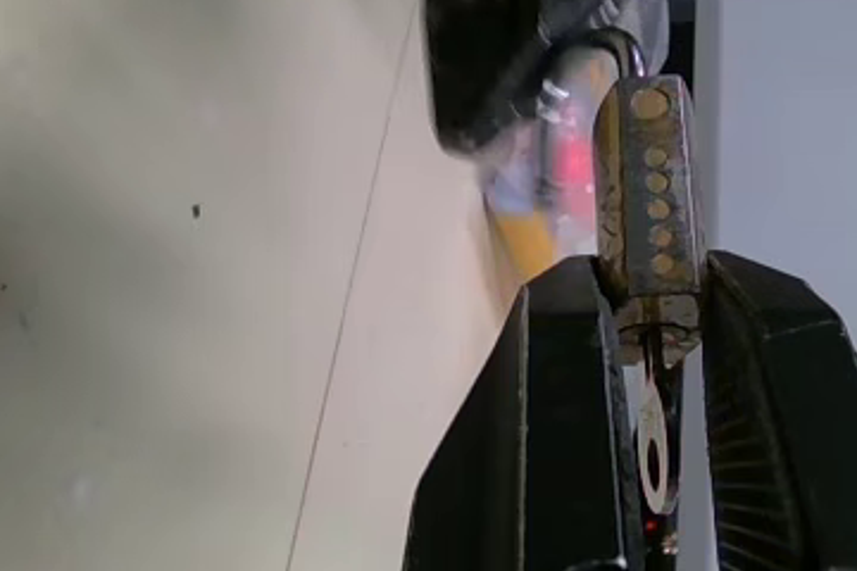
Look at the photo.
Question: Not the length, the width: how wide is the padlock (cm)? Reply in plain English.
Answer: From the image, the width of the padlock is estimated at 1.1 cm.

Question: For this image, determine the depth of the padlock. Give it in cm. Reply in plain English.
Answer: The camera sees the padlock at a depth of 10.1 cm.

